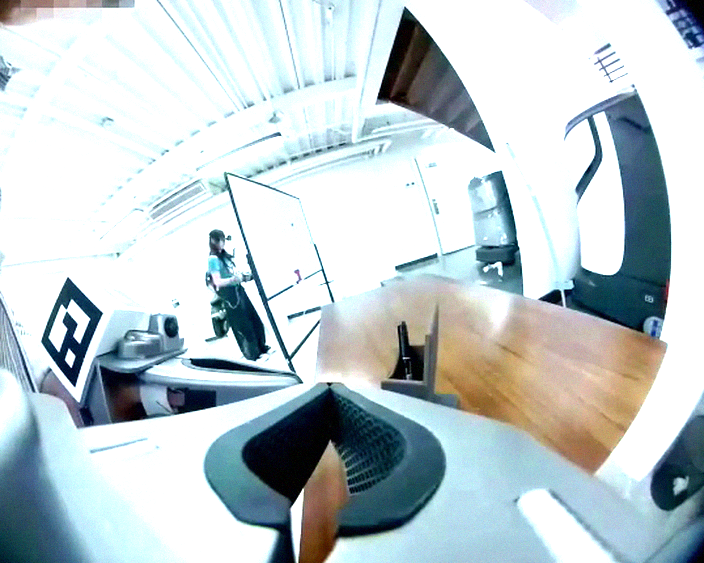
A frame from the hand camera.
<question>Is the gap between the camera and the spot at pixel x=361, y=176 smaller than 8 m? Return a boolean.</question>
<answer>true</answer>
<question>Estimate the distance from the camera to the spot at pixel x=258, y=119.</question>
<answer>~1.62 m</answer>
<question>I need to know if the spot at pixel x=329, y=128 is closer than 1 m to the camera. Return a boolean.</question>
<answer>false</answer>
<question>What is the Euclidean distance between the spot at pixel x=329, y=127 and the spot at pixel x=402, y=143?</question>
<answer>~1.59 m</answer>
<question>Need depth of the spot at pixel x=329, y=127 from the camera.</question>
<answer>~2.36 m</answer>
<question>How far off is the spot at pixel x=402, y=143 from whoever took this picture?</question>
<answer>~3.23 m</answer>
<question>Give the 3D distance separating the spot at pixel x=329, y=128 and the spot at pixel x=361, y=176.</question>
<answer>~1.00 m</answer>
